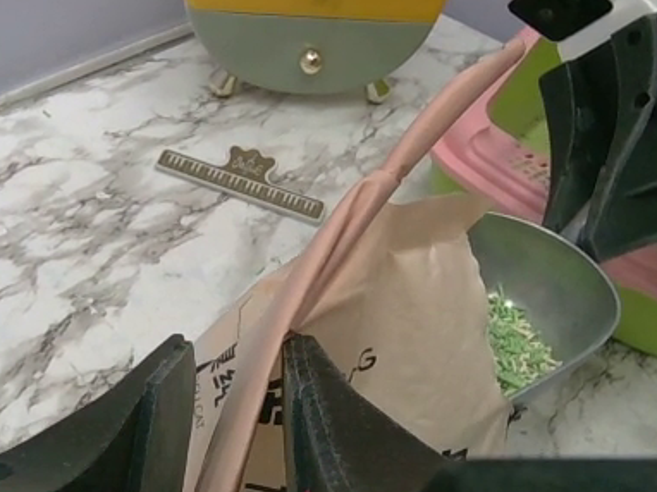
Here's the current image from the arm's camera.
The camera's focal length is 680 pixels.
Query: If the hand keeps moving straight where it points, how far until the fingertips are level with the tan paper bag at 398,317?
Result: Around 24 mm forward.
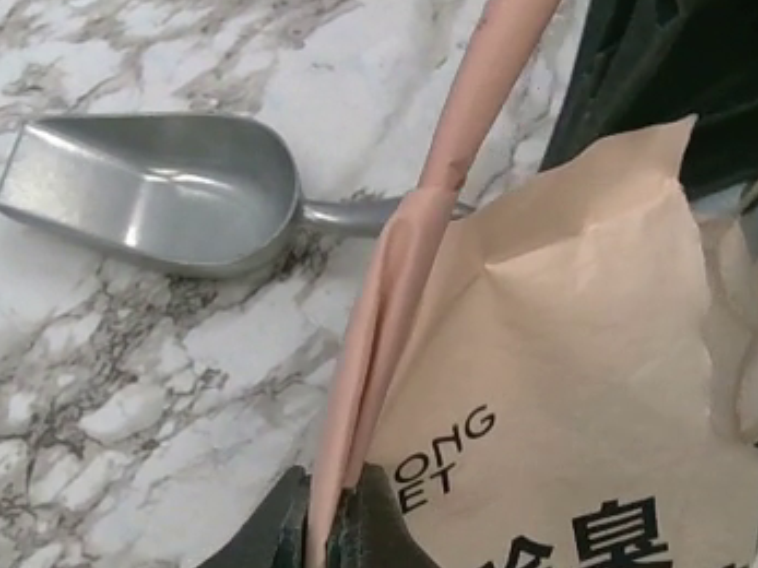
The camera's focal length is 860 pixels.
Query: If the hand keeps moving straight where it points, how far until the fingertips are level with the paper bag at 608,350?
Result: Around 25 mm forward.
